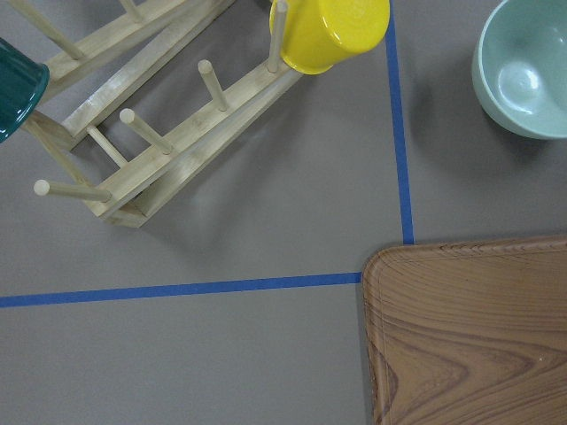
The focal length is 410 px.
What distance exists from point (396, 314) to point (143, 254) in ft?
0.780

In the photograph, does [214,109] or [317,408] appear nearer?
[214,109]

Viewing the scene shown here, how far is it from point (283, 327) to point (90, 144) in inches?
9.89

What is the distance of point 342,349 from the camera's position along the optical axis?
1.233 feet

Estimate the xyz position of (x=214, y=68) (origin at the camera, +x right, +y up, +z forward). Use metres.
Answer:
(-0.067, 0.142, 0.398)

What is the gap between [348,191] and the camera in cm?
38.8

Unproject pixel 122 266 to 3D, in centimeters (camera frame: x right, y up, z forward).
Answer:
(-15.0, -4.8, 38.4)

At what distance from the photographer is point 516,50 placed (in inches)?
15.24

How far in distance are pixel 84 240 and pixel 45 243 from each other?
0.037 meters

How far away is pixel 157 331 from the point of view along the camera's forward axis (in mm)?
379

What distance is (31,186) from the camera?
0.392 m

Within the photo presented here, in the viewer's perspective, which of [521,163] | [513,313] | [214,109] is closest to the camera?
[214,109]

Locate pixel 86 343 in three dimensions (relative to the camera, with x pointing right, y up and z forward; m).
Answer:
(-0.182, -0.119, 0.379)

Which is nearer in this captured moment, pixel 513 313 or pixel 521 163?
pixel 513 313

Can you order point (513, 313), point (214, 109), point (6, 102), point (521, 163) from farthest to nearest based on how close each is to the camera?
1. point (521, 163)
2. point (513, 313)
3. point (214, 109)
4. point (6, 102)

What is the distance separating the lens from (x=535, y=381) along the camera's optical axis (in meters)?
0.359

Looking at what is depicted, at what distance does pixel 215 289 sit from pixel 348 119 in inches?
8.02

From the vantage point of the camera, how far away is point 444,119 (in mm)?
393

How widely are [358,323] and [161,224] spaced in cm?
20.4

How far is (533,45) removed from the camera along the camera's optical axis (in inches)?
15.09

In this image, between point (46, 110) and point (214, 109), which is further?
point (46, 110)

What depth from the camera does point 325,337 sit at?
0.377 metres

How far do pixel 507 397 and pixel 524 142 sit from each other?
233 millimetres
